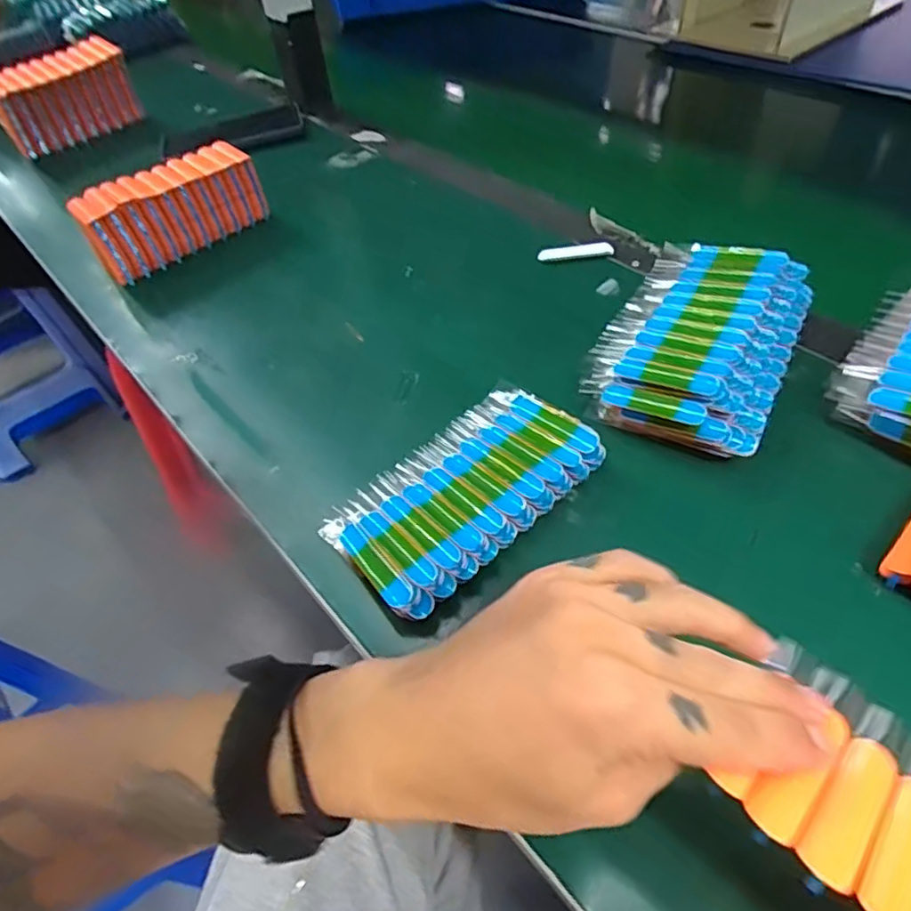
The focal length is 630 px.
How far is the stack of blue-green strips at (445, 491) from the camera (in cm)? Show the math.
Edge pixels: (364, 580), (562, 409)
Actual size ~ 15.2 cm
Size in the image = sqrt((562 - 364)**2 + (580 - 409)**2) = 262 px
Distance = focal length * actual size / size in the image = 630 * 15.2 / 262 = 36.5 cm
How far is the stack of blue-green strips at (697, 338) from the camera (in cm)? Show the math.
Edge pixels: (731, 246), (666, 442)
Actual size ~ 13.4 cm
Size in the image = sqrt((731 - 666)**2 + (442 - 246)**2) = 206 px
Distance = focal length * actual size / size in the image = 630 * 13.4 / 206 = 41.0 cm
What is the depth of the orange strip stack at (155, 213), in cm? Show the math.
Edge pixels: (89, 244), (254, 166)
Actual size ~ 16.3 cm
Size in the image = sqrt((254 - 89)**2 + (244 - 166)**2) = 183 px
Distance = focal length * actual size / size in the image = 630 * 16.3 / 183 = 56.1 cm
